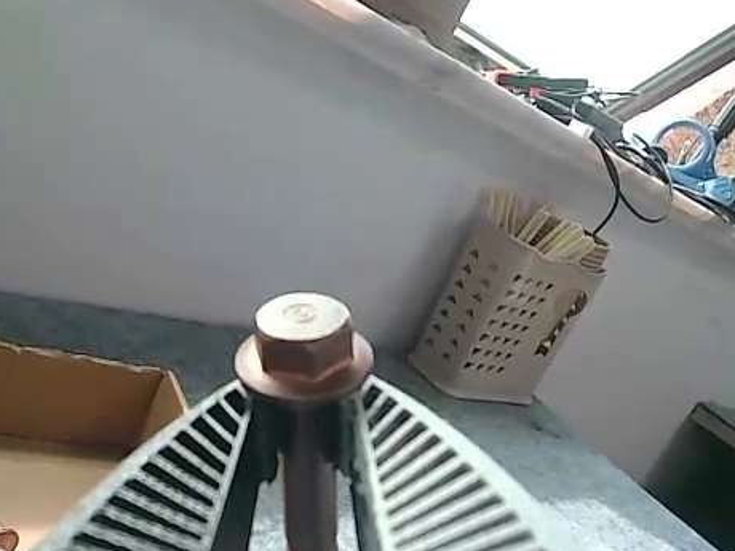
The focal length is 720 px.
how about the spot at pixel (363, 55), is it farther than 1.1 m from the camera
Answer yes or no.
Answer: no
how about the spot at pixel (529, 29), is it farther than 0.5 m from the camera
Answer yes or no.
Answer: yes
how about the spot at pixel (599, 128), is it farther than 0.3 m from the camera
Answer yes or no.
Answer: yes
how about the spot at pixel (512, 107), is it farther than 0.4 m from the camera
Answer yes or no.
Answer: yes
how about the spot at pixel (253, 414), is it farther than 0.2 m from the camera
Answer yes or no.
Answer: no
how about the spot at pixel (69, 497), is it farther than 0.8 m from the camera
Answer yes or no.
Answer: no
